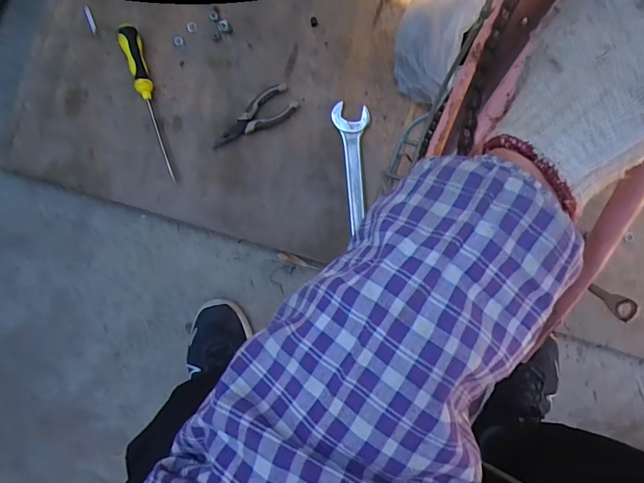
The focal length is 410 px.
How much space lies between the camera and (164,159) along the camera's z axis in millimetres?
677

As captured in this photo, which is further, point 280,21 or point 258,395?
point 280,21

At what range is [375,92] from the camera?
0.687 m

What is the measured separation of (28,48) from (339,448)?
32.36 inches

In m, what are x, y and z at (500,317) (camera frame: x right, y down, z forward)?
(0.072, 0.031, 0.166)

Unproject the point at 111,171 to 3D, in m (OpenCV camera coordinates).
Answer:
(-0.338, -0.114, 0.664)

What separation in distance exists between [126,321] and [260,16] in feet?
1.806

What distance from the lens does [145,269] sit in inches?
27.09

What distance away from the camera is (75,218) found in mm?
688

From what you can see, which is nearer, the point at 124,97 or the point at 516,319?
the point at 516,319

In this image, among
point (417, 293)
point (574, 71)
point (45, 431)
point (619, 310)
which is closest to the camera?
point (417, 293)

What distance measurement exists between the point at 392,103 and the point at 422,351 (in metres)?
0.607

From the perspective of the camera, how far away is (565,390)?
2.345 feet

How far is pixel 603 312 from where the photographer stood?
26.64 inches

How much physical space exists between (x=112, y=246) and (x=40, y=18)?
39.4 centimetres

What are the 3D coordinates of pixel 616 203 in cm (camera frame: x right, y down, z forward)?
(20.2, -2.6, 28.3)

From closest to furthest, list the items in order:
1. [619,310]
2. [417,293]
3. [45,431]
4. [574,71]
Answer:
[417,293] < [574,71] < [619,310] < [45,431]

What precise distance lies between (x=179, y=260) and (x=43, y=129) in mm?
305

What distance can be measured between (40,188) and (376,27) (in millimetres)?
623

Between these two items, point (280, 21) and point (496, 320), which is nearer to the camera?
point (496, 320)

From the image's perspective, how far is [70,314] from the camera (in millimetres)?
680

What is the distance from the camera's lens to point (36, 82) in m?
0.678

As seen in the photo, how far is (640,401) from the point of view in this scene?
71.8 centimetres
